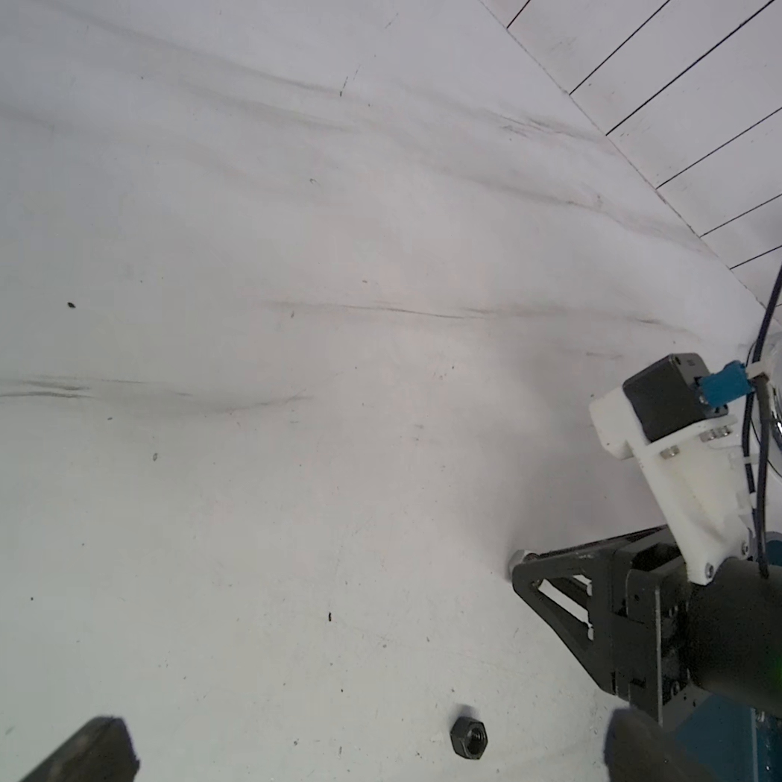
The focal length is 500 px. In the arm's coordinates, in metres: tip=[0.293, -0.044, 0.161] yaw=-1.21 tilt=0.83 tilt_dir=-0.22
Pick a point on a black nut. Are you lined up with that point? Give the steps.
Black nut: pixel (470, 734)
Where the gripper would land if lowered straight down: (174, 632)
Offset right in the image: about 0.162 m
Offset up in the image: about -0.062 m
Image right, in the arm's axes = (cos(yaw), sin(yaw)) = (cos(-1.21), sin(-1.21)) = (0.353, -0.936)
Image up, in the arm's axes = (-sin(yaw), cos(yaw)) = (0.936, 0.353)
Move = offset right * image right + offset up * image up = 0.162 * (0.353, -0.936) + (-0.062) * (0.936, 0.353) = (-0.001, -0.174) m
Goal = tip + move = (0.293, -0.044) + (-0.001, -0.174) = (0.292, -0.218) m
Distance to move = sqrt((-0.001)^2 + (-0.174)^2) = 0.174 m
Lined up (within 0.02 m)? 0.174 >= 0.02, so no
